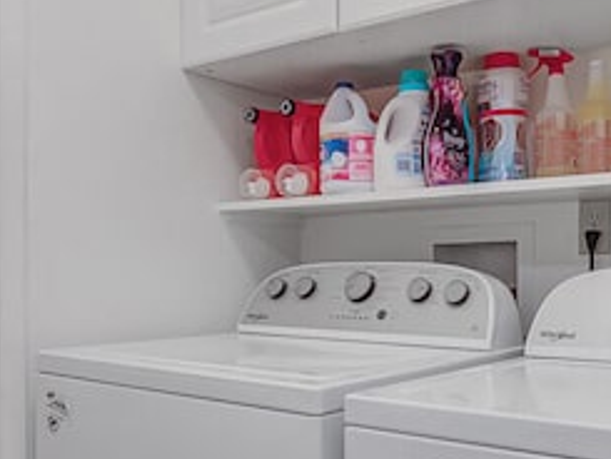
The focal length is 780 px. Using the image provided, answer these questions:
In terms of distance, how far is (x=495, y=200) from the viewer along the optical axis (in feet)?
5.88

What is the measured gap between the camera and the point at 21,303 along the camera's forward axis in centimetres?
157

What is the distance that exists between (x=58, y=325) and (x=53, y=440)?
0.85 feet

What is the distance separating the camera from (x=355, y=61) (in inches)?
71.7

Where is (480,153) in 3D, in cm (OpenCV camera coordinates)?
(38, -17, 168)

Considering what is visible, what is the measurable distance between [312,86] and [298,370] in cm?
101

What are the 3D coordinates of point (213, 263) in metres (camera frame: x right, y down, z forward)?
(-0.23, 0.08, 1.97)

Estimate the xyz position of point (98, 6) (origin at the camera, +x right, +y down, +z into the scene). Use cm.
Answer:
(-45, -49, 173)

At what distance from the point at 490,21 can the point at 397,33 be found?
7.6 inches

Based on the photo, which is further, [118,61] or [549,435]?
[118,61]

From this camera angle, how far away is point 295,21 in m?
1.66

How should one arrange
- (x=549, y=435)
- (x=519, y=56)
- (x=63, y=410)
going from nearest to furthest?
(x=549, y=435) < (x=63, y=410) < (x=519, y=56)

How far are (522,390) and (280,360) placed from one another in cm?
45

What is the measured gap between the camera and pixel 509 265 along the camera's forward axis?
181 centimetres

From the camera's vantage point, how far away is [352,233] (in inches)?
82.6

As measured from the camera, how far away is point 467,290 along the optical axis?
1.57 m

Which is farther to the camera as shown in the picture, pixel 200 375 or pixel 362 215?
pixel 362 215

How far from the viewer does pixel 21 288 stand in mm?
1570

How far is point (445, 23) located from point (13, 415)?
1147 mm

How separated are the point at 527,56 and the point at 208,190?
83 cm

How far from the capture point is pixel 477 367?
4.41ft

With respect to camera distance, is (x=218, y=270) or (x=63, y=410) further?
(x=218, y=270)

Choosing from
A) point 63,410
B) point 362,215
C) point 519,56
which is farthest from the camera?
point 362,215
